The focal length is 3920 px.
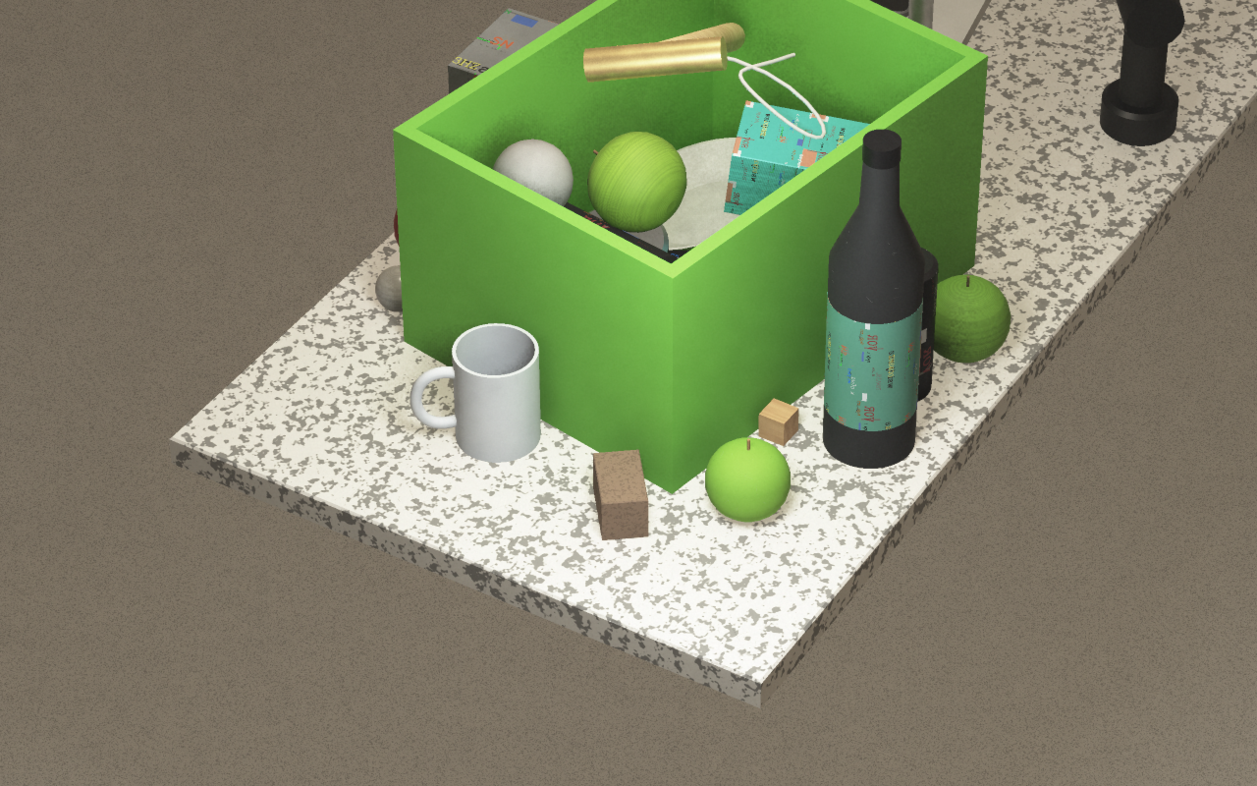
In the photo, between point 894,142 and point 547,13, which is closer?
point 894,142

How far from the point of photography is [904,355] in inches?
122.98

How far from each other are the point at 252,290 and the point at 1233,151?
122.4 centimetres

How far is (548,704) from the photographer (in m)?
4.098

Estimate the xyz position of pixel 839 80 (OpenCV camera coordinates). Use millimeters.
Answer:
(181, -269, 3377)

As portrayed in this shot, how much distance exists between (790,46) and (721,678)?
0.648 m

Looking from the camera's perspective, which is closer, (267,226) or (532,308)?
(532,308)

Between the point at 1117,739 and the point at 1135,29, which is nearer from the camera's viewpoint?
the point at 1135,29

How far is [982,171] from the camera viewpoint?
3.503 metres

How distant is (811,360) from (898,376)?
131mm

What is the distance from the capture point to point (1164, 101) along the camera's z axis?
352.5cm

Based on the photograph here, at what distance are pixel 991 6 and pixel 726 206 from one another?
0.527 metres

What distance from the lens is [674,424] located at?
10.241ft

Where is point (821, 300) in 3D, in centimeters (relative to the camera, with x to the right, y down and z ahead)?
(15.8, -7.6, 321.7)

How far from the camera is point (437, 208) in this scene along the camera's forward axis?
10.472 feet

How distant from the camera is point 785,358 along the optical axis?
10.539ft

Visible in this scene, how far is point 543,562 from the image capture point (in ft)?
10.180
